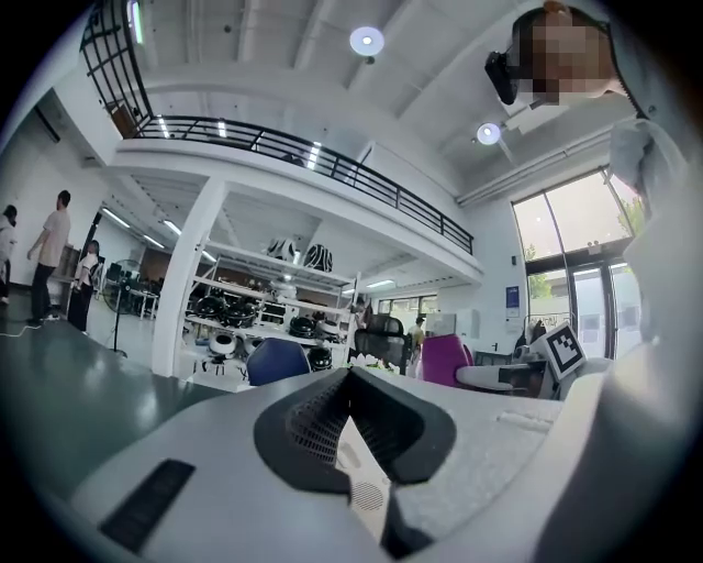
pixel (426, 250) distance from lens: 2.60 m
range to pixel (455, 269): 2.93 m
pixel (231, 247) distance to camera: 1.60 m
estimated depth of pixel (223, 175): 1.51 m
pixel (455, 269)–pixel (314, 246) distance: 2.67 m
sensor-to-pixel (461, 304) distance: 3.66 m
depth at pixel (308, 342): 1.82 m
